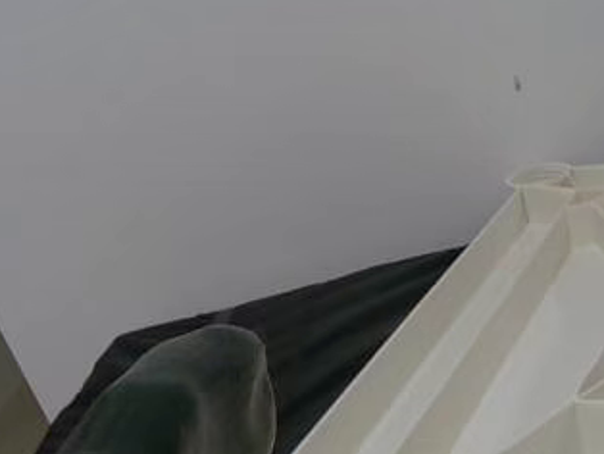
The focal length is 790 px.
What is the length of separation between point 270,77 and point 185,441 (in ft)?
1.940

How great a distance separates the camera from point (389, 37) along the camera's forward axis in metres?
0.623

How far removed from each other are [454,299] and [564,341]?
2.80 inches

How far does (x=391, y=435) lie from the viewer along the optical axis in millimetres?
369

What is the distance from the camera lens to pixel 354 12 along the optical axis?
0.620 m

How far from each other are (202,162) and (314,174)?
3.67 inches

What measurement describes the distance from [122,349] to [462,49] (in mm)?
377

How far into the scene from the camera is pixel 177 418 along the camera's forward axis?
7.3 cm

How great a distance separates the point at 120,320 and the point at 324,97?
280 millimetres

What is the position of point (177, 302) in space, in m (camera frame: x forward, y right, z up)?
(0.725, -0.110, -0.069)

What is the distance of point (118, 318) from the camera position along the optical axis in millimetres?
738

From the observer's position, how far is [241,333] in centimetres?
10.1

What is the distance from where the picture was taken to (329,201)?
674 mm

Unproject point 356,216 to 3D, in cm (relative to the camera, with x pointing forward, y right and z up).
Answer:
(67.5, 4.8, 0.9)

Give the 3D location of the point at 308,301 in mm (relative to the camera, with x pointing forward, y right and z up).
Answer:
(624, 6, -59)

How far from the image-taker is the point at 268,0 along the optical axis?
62.5 cm

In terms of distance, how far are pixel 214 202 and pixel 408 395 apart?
336 mm

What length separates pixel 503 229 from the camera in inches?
21.41
